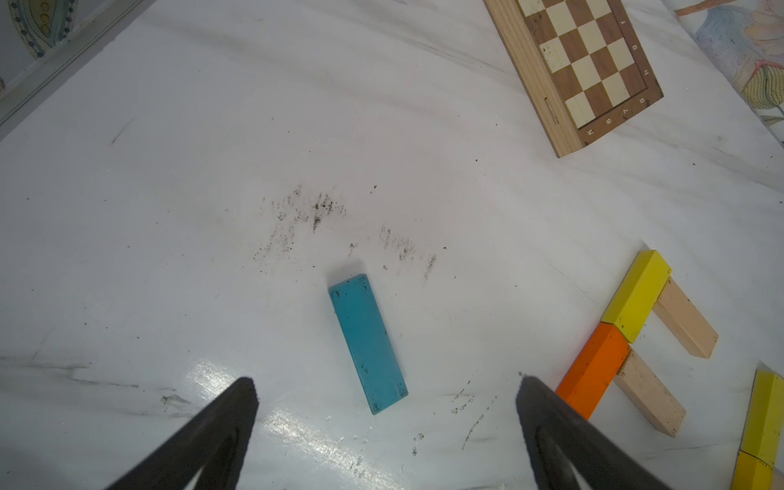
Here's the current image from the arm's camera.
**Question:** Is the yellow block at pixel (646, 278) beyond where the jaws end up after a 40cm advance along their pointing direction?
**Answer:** Nope

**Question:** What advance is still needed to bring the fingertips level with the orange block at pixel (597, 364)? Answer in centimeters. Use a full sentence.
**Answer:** In the gripper's forward direction, the gap from the tips to the orange block at pixel (597, 364) measures 10.9cm.

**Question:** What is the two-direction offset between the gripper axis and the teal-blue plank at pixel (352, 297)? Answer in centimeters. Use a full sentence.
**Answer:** To center the teal-blue plank at pixel (352, 297) on the tool axis, the gripper moves 2.6cm to the left and 3.6cm down.

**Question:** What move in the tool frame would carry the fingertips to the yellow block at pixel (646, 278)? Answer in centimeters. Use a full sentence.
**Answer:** The fingertips will meet the yellow block at pixel (646, 278) after a gripper-frame move of 25.3cm to the right, 6.6cm down and 16.1cm forward.

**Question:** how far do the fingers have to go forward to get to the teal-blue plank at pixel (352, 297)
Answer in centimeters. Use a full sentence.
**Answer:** Counting only the direction the gripper points, the teal-blue plank is ahead of the jaw tips by 9.6cm.

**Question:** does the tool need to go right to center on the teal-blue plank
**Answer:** Nope

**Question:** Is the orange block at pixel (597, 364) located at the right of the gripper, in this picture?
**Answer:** Yep

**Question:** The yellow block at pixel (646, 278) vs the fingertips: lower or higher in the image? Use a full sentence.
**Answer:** In the image, the yellow block at pixel (646, 278) appears higher than the fingertips.

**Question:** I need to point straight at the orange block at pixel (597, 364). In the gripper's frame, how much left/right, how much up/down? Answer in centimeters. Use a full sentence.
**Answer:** The alignment correction needed for the orange block at pixel (597, 364) in the gripper's own frame is 18.7cm to the right and 11.7cm down.

